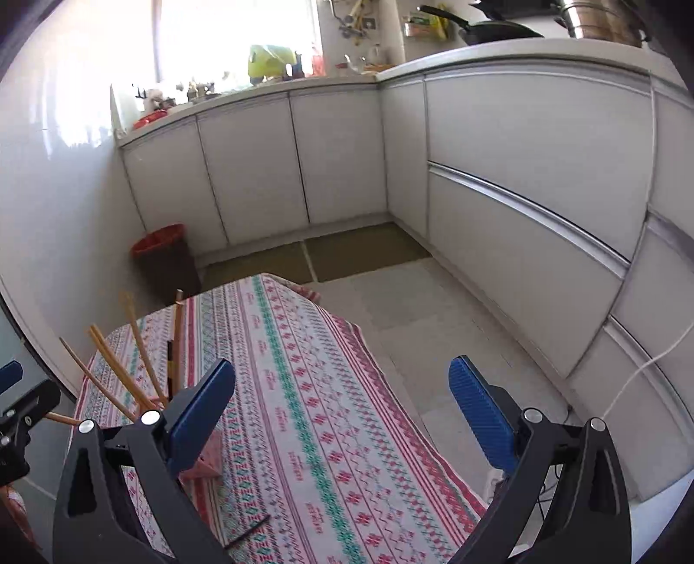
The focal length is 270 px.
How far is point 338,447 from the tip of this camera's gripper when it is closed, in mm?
213

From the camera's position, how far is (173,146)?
2.797 feet

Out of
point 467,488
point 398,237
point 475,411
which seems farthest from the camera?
point 398,237

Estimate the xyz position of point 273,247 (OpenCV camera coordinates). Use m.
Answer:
(-0.337, -0.190, 1.274)

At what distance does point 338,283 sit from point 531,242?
26.85 inches

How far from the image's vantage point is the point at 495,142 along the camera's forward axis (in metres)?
0.495

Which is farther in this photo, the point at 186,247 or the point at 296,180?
the point at 296,180

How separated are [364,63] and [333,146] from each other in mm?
677

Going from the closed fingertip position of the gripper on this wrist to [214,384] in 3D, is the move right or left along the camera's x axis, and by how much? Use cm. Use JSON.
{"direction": "left", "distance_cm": 4.9}

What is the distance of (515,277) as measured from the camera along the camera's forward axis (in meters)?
0.574

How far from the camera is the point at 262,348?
1.384 feet

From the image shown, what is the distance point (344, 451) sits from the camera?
0.271 metres

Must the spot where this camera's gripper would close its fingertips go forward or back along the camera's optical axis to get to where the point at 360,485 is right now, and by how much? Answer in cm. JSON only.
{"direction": "forward", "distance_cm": 10.5}

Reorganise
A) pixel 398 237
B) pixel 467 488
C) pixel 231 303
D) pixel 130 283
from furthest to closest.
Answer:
pixel 398 237
pixel 130 283
pixel 231 303
pixel 467 488

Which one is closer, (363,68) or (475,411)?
(475,411)

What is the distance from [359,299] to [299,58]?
1416 mm

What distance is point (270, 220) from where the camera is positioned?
3.874 ft

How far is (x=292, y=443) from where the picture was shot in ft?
0.937

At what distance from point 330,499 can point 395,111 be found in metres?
1.169

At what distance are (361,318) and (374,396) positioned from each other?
501 mm

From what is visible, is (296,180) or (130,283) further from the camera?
(296,180)

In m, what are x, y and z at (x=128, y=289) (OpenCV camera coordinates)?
(-0.833, 0.011, 0.792)

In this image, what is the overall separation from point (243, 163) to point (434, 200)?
78.6cm

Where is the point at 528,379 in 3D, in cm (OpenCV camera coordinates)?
(49.1, 24.5, 55.2)

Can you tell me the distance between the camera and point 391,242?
1192 millimetres

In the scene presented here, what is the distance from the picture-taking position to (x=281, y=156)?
1.029 metres

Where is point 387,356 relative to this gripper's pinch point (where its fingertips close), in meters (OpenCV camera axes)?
(0.121, 0.151, 0.569)
